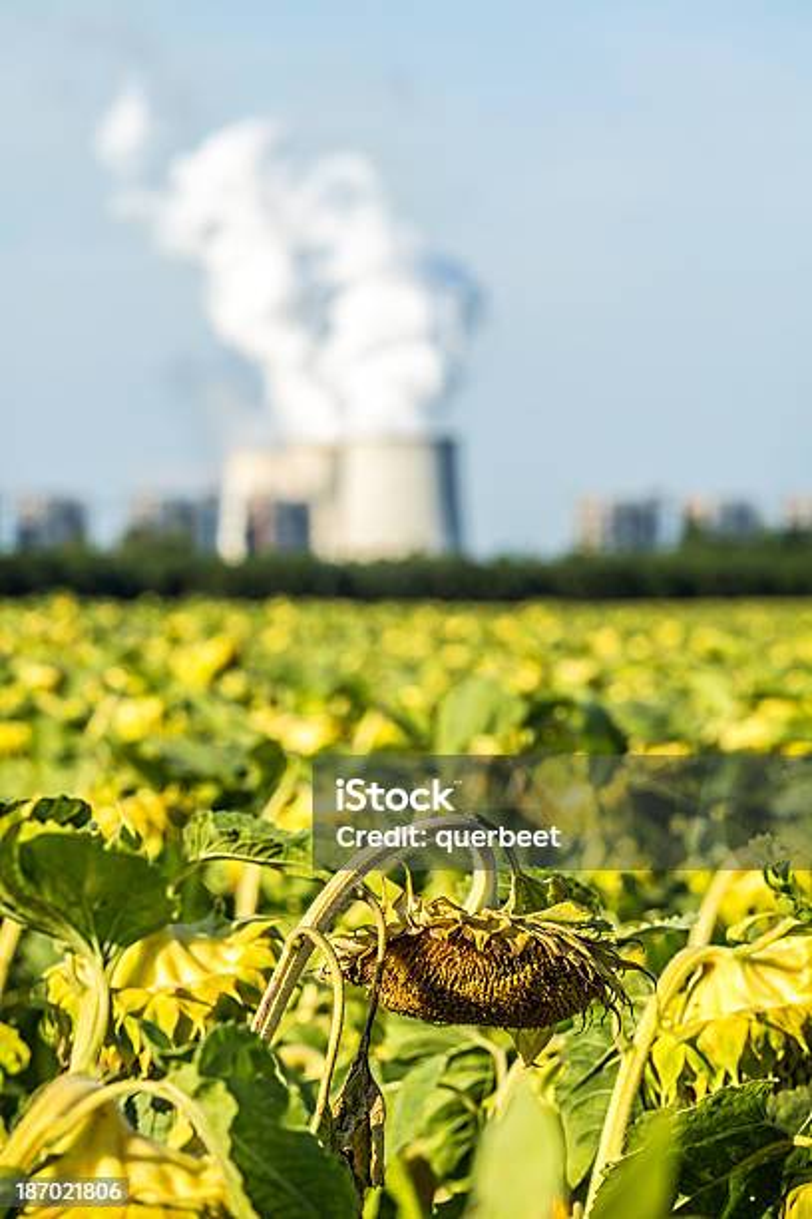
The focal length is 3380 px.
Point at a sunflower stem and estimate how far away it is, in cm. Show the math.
Location: (337, 905)
Edge pixels: (251, 1022), (472, 821)
Apparent size = sqrt((472 - 251)**2 + (1022 - 821)**2) = 299 px
Physical size ~ 18.5 cm
Distance from the camera = focal length * physical size / apparent size = 3380 * 18.5 / 299 = 209.1 cm
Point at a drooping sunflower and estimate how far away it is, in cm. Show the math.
Location: (484, 967)
Edge pixels: (337, 951), (635, 967)
Apparent size = sqrt((635 - 337)**2 + (967 - 951)**2) = 298 px
Physical size ~ 19.1 cm
Distance from the camera = focal length * physical size / apparent size = 3380 * 19.1 / 298 = 216.6 cm
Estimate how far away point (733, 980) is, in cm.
247.3
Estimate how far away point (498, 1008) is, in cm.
214.3
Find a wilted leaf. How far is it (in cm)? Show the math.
Location: (265, 1130)
Edge pixels: (205, 1040), (325, 1218)
Apparent size = sqrt((325 - 205)**2 + (1218 - 1040)**2) = 215 px
Physical size ~ 12.2 cm
Distance from the camera = focal length * physical size / apparent size = 3380 * 12.2 / 215 = 191.8 cm
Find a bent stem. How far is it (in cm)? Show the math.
Location: (649, 1030)
Edge pixels: (586, 1214), (725, 871)
Apparent size = sqrt((725 - 586)**2 + (1214 - 871)**2) = 370 px
Physical size ~ 26.2 cm
Distance from the camera = focal length * physical size / apparent size = 3380 * 26.2 / 370 = 239.3 cm
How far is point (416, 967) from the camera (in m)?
2.171
